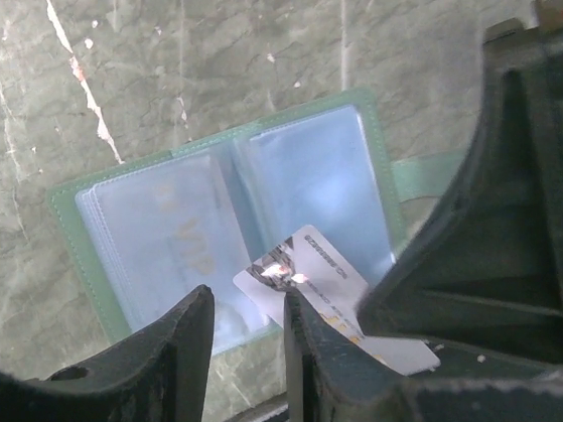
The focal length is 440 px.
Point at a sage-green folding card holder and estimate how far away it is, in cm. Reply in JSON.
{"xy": [170, 219], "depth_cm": 20.5}
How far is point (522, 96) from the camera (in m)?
0.101
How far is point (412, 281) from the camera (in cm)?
15.9
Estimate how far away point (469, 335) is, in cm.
15.9
